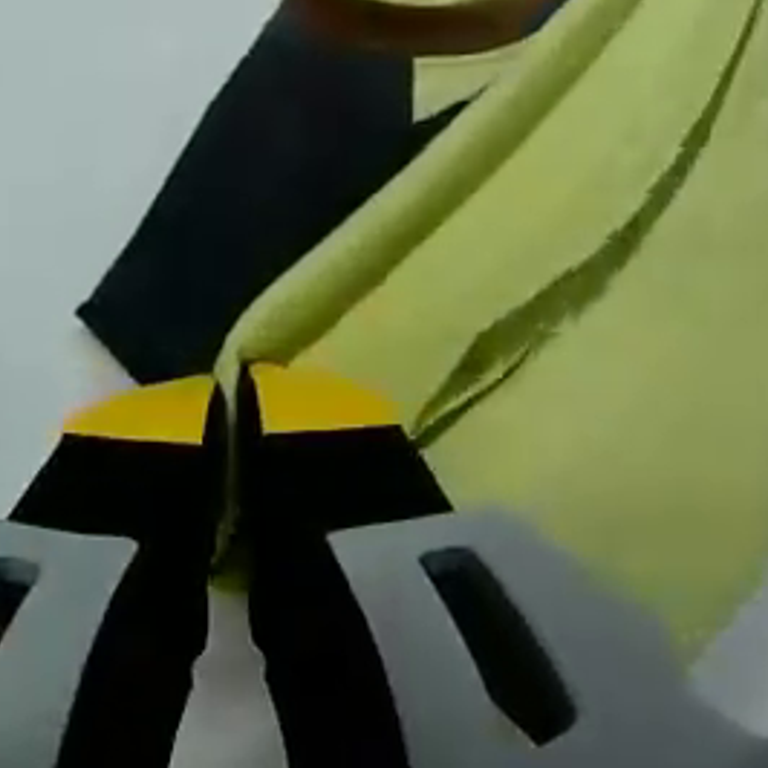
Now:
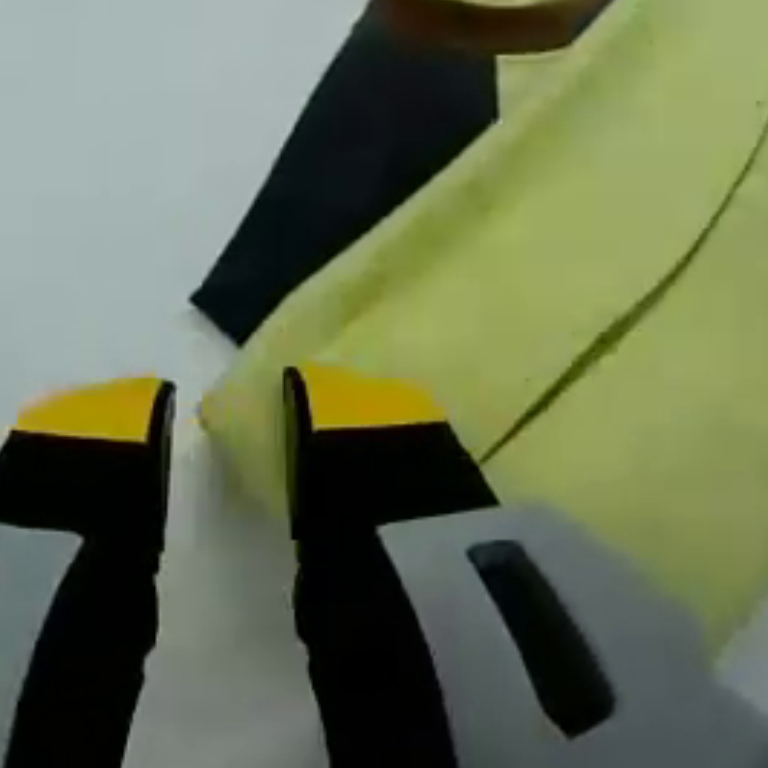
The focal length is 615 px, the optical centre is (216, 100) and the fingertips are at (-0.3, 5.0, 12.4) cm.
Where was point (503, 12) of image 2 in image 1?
[424, 12]
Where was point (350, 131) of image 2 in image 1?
[257, 135]
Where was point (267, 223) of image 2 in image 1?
[163, 231]
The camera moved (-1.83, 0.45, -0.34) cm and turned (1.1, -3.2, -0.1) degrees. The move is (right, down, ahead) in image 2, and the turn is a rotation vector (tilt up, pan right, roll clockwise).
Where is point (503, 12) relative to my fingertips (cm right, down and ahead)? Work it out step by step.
Match in image 1: (424, 12)
Lens distortion: too large to triangulate
Estimated depth ≈ 18.7 cm
Right of the camera ≈ 9.6 cm
Down from the camera ≈ -2.9 cm
From the fingertips = (right, down, depth) − fingertips = (9.6, -2.9, 18.7) − (-0.3, 5.0, 12.4) = (9.9, -7.9, 6.3) cm
If I closed now, would that point be between the fingertips? no
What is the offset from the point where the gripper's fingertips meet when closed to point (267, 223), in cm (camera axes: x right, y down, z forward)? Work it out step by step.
Match in image 1: (163, 231)
Lens distortion: small
Corrected for the turn = (163, 231) rotated by (-1.1, 3.2, 0.1) degrees = (197, 243)
Disparity in x = 197 − 267 = -70 px
Pixels from centre = 197 − 216 = -19 px
Depth = (focal length × move right − pixels from centre × move ahead) ÷ disparity = (615 × (-1.83) − (-19) × (-0.34)) ÷ (-70) = (-1125.45 − 6.46) ÷ (-70) = -1131.91 ÷ (-70) = 16.2 cm
Right of the camera = (x − centre x) × depth ÷ focal length = (267 − 216) × 16.2 ÷ 615 = 1.3 cm
Down from the camera = (y − centre y) × depth ÷ focal length = (223 − 100) × 16.2 ÷ 615 = 3.2 cm
From the fingertips = (right, down, depth) − fingertips = (1.3, 3.2, 16.2) − (-0.3, 5.0, 12.4) = (1.6, -1.8, 3.8) cm
If I closed now, would that point be between the fingertips? no
